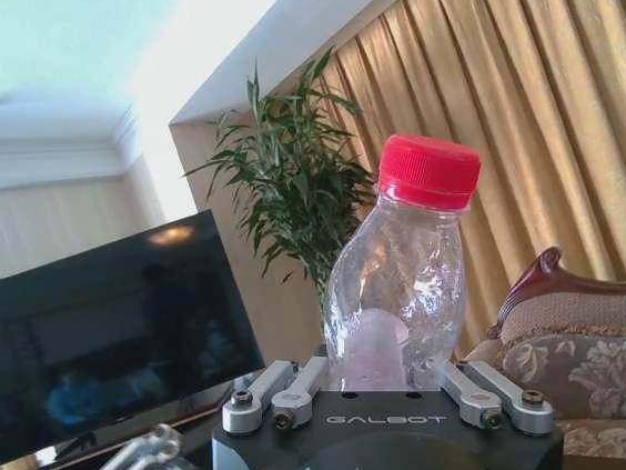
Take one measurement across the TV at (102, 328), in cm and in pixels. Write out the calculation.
Actual size ≈ 89.6 cm
Opposite edges: (77, 254), (133, 415)
Size in pixels = √((133 - 77)² + (415 - 254)²) = 170 px
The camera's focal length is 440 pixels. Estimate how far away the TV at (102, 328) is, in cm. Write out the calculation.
Depth = focal length × actual size / size in pixels = 440 × 89.6 / 170 = 231.9 cm
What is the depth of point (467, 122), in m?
2.23
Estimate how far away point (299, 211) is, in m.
2.08
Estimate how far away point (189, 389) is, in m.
2.33
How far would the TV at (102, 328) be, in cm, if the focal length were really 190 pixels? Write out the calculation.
Depth = focal length × actual size / size in pixels = 190 × 89.6 / 170 = 100.1 cm
